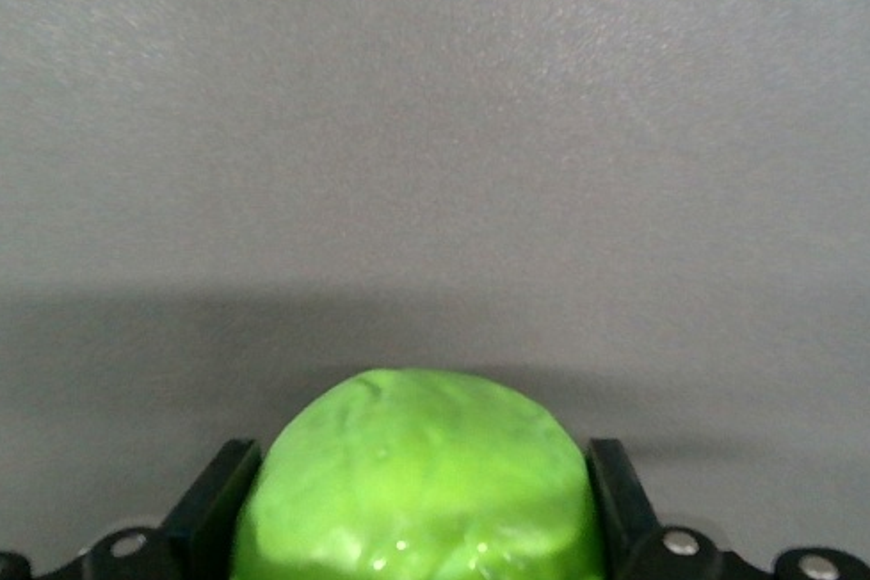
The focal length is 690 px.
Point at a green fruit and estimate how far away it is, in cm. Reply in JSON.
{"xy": [417, 522], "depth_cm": 11.3}
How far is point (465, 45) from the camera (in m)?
0.18
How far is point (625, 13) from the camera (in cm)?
17.9
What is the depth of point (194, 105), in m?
0.18
